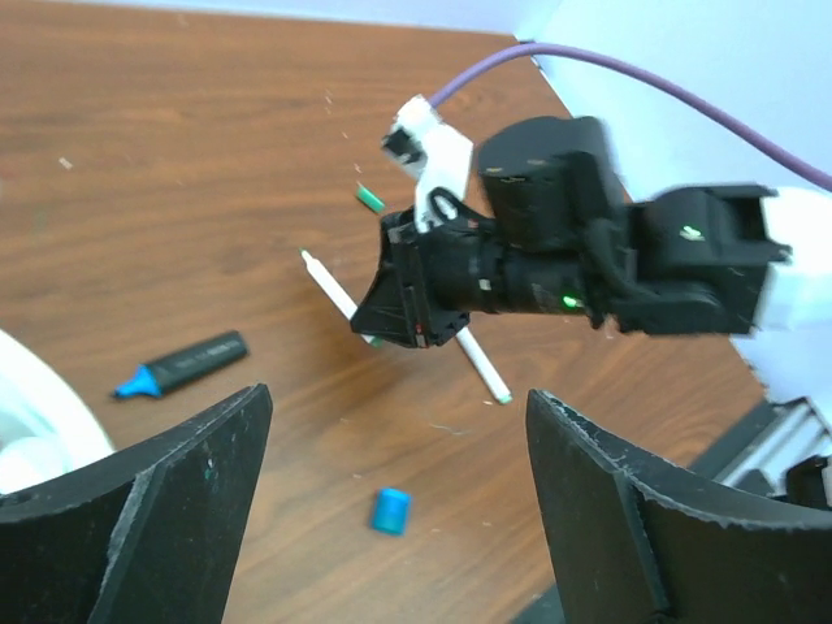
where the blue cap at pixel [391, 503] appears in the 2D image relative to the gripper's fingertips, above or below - below
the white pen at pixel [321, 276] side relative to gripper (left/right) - left
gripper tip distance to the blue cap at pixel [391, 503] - 0.27 m
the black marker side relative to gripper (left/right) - left
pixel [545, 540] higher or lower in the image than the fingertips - lower
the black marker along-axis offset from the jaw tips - 0.13 m
